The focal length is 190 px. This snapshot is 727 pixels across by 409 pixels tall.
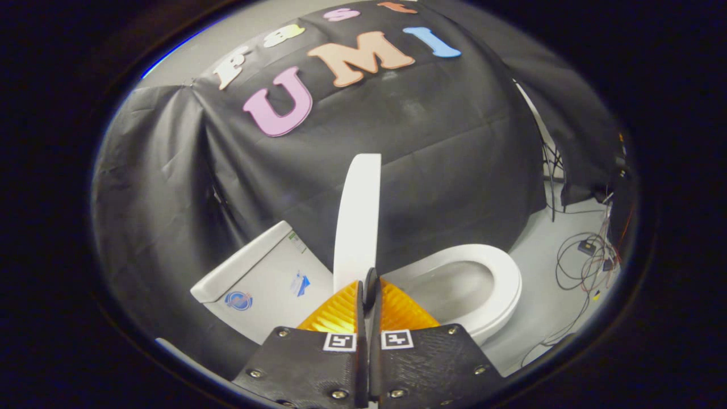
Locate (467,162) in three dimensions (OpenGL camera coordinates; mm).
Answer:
(379, 217, -617)

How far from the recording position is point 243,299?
233 millimetres

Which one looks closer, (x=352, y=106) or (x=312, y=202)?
(x=352, y=106)

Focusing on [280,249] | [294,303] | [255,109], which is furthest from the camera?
[255,109]

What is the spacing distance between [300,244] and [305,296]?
0.582 ft

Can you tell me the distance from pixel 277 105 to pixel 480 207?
997 mm

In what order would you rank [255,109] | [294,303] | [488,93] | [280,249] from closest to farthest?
[294,303]
[280,249]
[488,93]
[255,109]

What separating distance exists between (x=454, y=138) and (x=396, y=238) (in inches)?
20.11

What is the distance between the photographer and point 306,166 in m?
0.691

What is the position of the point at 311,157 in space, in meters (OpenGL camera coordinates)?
(-0.222, 0.245, -0.678)

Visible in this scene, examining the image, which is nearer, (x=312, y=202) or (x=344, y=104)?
(x=344, y=104)

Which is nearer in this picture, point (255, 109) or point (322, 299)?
point (322, 299)

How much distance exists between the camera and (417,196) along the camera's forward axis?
68.4 centimetres

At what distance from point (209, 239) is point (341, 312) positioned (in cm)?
67.2

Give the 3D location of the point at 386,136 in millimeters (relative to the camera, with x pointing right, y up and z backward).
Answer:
(66, 313, -625)

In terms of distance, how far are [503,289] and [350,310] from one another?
1.120 feet

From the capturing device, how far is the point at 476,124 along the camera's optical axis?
1.846 feet

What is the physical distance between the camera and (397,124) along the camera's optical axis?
1.985 ft

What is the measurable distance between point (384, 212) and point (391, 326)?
2.113ft

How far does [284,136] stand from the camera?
25.98 inches

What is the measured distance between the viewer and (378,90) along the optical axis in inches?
22.13

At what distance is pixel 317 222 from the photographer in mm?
762

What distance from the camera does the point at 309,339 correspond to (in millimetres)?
61
